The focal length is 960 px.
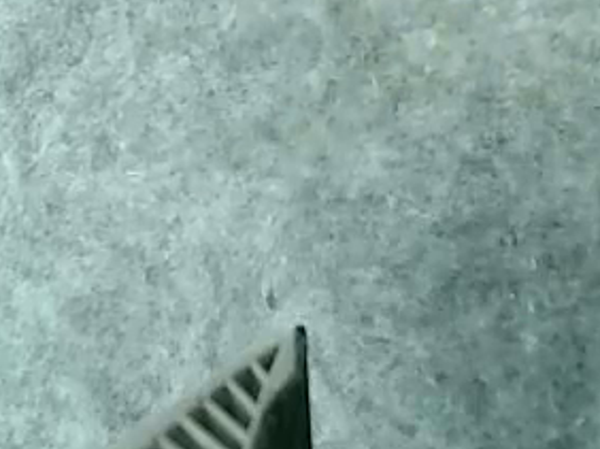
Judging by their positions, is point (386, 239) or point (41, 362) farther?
point (41, 362)

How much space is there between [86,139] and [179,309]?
0.044m

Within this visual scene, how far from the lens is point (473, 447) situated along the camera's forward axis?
151 millimetres

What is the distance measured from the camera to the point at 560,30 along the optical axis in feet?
0.519

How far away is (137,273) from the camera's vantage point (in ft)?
0.619

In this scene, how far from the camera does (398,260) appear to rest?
164mm

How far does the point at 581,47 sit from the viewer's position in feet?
0.511

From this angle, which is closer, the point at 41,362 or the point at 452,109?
the point at 452,109

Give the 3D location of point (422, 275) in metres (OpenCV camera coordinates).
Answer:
(0.021, 0.009, 0.161)

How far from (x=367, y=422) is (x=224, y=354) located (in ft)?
0.101

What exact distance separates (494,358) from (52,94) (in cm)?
11.2

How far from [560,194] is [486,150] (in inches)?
0.61

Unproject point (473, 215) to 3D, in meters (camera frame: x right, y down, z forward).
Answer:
(0.029, -0.001, 0.159)

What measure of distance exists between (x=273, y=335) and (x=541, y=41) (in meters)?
0.069

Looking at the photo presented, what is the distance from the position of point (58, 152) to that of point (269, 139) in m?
0.049

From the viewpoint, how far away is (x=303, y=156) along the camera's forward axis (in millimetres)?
177

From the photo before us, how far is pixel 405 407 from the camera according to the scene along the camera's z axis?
15.8 cm

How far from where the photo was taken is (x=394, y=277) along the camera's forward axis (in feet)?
0.536

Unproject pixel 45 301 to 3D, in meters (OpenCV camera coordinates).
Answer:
(-0.050, 0.015, 0.198)

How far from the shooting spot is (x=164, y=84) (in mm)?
196

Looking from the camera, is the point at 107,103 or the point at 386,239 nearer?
the point at 386,239
